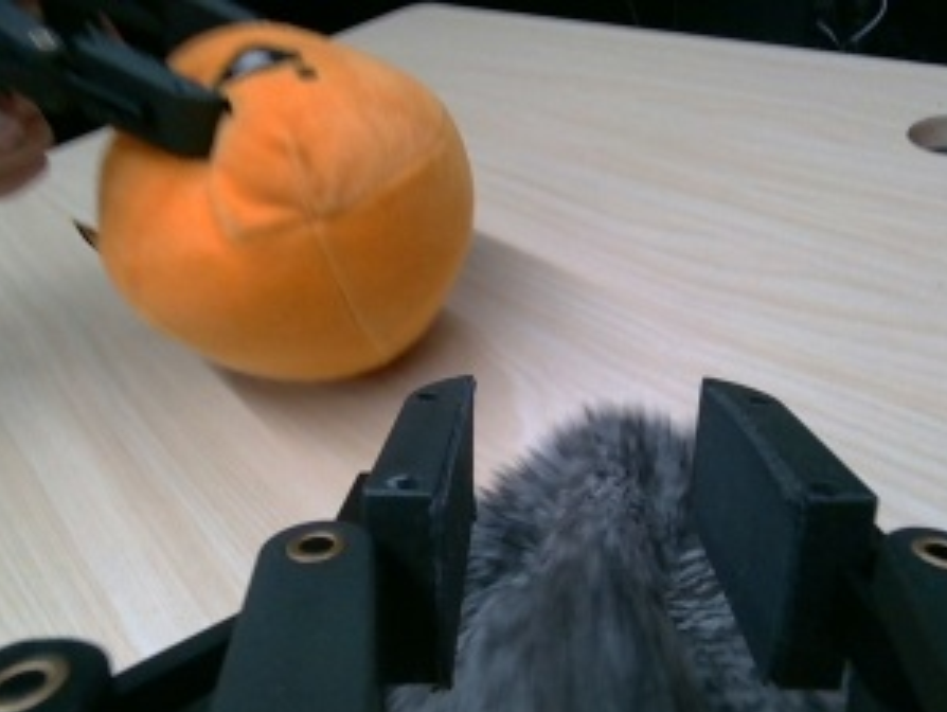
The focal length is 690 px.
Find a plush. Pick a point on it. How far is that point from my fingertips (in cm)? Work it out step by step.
Where the fingertips would meet: at (572, 422), depth ≈ 11.2 cm
Plush: at (281, 246), depth ≈ 20.0 cm
Forward = object depth − fingertip depth = 20.0 − 11.2 = 8.8 cm
Right of the fingertips ≈ -7.7 cm
Down from the fingertips ≈ -4.6 cm
Straight-line distance = √(forward² + right² + down²) = √(8.8² + (-7.7)² + (-4.6)²) = 12.6 cm
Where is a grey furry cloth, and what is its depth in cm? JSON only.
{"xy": [605, 662], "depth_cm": 15.2}
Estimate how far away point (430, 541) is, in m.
0.072
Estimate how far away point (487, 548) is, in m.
0.195
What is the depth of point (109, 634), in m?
0.201
